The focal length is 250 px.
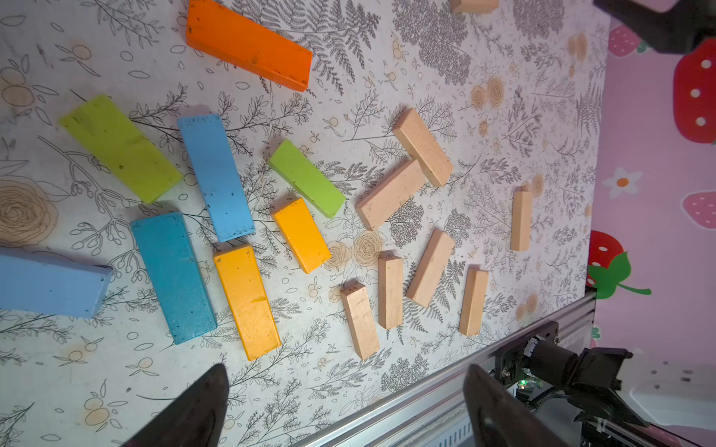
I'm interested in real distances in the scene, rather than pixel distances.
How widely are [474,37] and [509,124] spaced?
0.126 metres

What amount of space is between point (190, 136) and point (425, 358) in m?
0.352

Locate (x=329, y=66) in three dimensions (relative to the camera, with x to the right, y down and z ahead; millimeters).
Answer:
(-18, -145, 233)

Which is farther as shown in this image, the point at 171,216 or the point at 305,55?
the point at 305,55

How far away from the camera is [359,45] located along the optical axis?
24.5cm

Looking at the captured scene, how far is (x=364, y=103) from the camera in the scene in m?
0.255

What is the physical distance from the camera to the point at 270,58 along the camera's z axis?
19.7 centimetres

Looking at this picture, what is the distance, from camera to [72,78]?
0.157 metres

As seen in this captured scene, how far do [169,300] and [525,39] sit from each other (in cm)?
53.3

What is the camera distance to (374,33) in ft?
0.826

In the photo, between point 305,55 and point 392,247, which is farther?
point 392,247

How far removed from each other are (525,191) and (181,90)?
0.452 m

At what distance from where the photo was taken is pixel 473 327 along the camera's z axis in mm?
360

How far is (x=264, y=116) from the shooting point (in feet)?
0.694

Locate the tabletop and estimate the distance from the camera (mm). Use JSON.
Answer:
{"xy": [97, 367], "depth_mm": 177}

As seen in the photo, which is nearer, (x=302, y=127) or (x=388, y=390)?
(x=302, y=127)

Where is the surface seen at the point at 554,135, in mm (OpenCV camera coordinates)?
(361, -159, 437)

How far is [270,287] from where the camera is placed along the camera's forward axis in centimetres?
23.0
